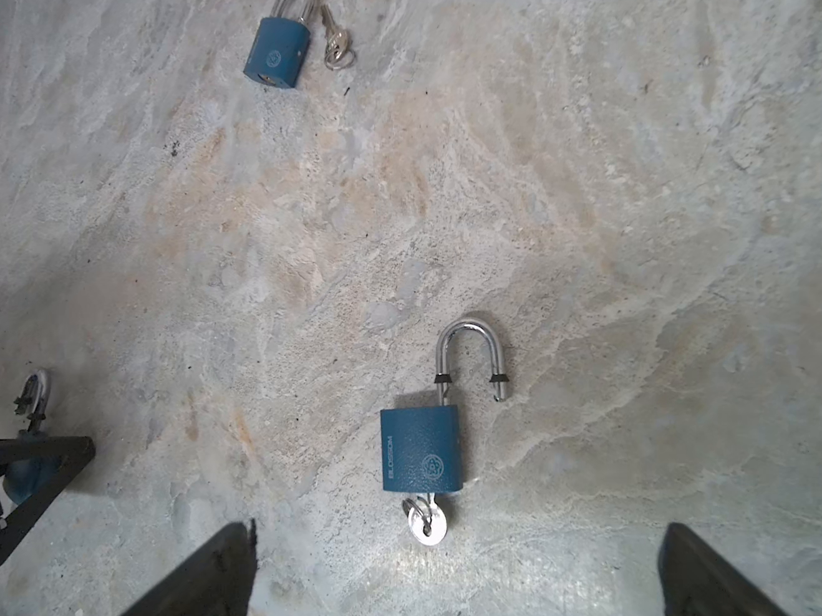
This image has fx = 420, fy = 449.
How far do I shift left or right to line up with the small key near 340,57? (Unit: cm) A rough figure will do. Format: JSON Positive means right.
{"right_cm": -6}

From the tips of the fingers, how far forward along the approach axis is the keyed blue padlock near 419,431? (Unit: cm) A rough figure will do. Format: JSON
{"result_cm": 8}

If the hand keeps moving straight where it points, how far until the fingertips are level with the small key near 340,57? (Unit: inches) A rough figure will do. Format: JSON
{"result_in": 9}

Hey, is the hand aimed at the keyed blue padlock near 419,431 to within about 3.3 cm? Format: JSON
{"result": false}

